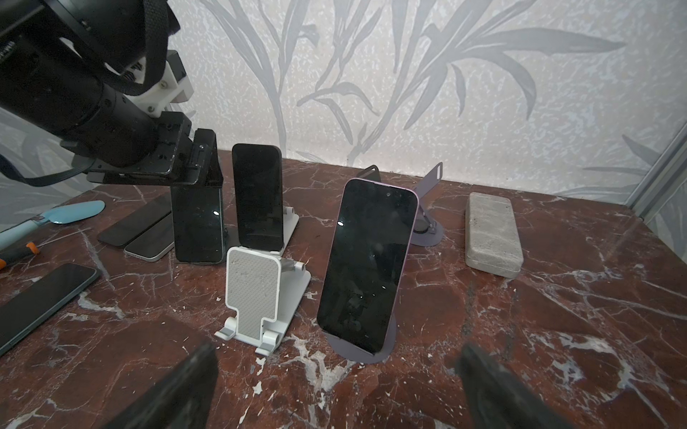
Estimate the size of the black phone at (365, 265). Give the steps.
True size ≈ 14.4 cm
Edges: (349, 342), (383, 184)
Size in pixels = sqrt((383 - 349)^2 + (342 - 184)^2) = 162 px
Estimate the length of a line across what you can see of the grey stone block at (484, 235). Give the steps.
True size ≈ 7.6 cm
Edges: (465, 235), (518, 235)
Size in pixels = 518 - 465 = 53 px
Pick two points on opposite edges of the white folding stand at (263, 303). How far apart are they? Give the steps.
True size ≈ 8.2 cm
Edges: (226, 293), (294, 312)
Size in pixels = sqrt((294 - 226)^2 + (312 - 293)^2) = 71 px
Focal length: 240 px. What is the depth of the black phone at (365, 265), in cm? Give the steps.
Distance = focal length * true size / size in pixels = 240 * 14.4 / 162 = 21.3 cm
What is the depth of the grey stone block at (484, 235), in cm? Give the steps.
Distance = focal length * true size / size in pixels = 240 * 7.6 / 53 = 34.4 cm
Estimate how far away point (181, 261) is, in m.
0.351
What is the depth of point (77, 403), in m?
0.235
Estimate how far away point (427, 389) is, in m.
0.239
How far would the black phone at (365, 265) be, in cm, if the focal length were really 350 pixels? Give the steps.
Distance = focal length * true size / size in pixels = 350 * 14.4 / 162 = 31.1 cm
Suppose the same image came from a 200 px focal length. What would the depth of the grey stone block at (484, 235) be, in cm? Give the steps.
Distance = focal length * true size / size in pixels = 200 * 7.6 / 53 = 28.7 cm
